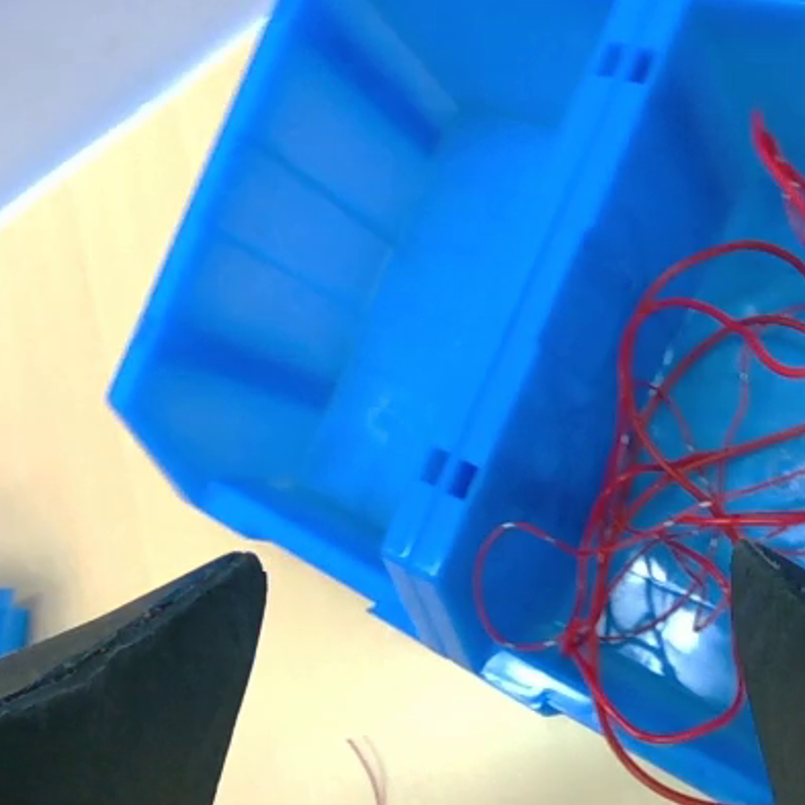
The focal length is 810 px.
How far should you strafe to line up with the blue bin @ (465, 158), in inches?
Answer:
left 0.8in
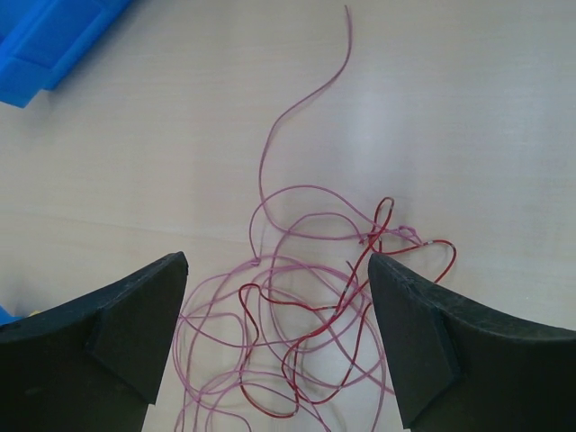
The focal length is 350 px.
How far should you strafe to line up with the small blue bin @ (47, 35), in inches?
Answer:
left 6.6in
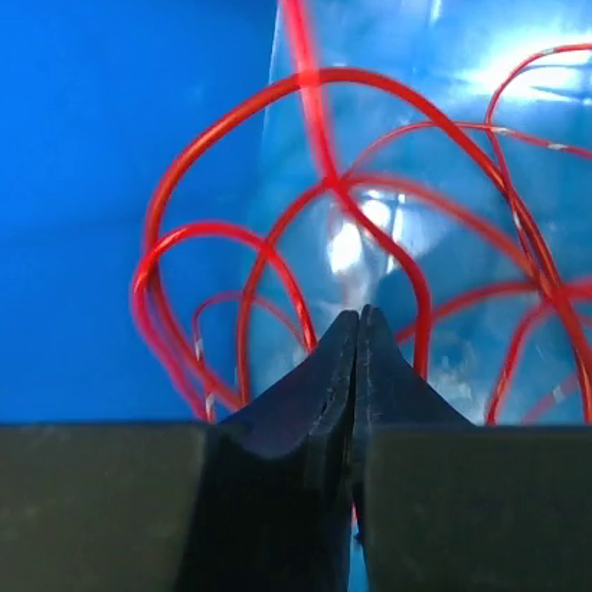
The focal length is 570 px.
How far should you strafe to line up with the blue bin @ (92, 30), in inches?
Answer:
left 1.7in
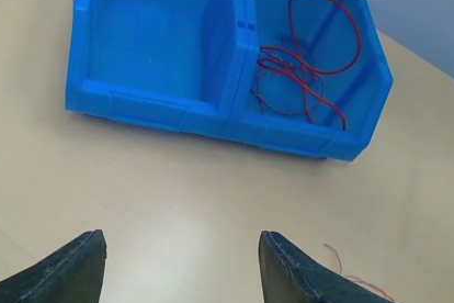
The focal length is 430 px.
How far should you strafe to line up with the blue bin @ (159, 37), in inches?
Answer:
left 1.6in
